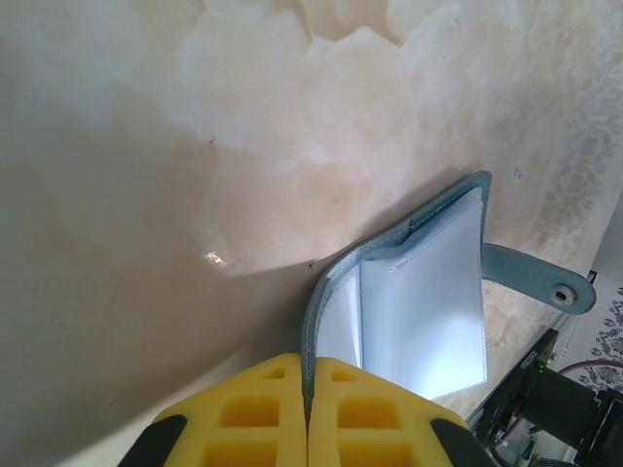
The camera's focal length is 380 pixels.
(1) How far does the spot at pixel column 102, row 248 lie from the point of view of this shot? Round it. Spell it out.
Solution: Seven centimetres
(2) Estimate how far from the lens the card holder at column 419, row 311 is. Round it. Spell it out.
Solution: Fourteen centimetres
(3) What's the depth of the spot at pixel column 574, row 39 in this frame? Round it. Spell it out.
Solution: Twenty centimetres
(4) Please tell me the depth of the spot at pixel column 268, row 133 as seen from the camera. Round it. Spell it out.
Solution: Nine centimetres
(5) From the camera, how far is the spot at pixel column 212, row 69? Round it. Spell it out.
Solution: Seven centimetres
